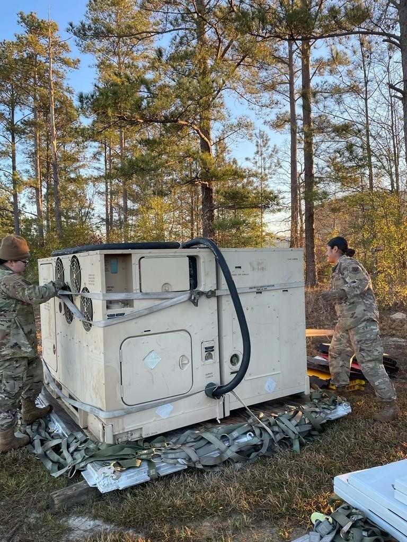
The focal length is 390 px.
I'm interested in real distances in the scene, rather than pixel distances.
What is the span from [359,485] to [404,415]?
1.85 metres

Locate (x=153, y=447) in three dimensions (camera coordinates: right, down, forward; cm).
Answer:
(-36, 127, 278)

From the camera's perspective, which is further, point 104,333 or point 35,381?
point 35,381

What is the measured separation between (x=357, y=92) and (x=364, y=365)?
1076 centimetres

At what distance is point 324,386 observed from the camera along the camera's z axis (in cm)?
438

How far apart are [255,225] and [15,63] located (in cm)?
1331

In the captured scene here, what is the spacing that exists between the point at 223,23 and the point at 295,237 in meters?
7.03

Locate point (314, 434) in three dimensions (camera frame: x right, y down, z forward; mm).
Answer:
(915, 1347, 3191)

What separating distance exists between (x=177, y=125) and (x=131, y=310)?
24.4 feet

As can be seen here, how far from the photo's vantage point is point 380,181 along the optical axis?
35.7ft

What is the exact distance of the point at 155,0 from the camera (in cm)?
959

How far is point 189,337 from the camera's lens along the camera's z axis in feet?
10.0

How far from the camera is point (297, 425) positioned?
314 cm

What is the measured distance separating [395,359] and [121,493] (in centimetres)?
432

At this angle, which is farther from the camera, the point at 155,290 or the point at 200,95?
the point at 200,95

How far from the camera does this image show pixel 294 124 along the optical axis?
1361 cm

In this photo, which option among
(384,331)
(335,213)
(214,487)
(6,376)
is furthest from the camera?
(335,213)

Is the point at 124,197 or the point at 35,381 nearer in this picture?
the point at 35,381

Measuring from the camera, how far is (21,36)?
655 inches

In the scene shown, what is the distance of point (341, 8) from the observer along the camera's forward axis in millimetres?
5863

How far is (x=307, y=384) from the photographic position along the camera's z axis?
376 cm

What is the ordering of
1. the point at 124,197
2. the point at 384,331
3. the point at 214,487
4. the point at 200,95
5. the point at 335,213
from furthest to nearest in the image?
the point at 124,197
the point at 335,213
the point at 200,95
the point at 384,331
the point at 214,487

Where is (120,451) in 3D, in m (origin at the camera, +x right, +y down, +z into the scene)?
(-0.56, 1.23, 2.63)
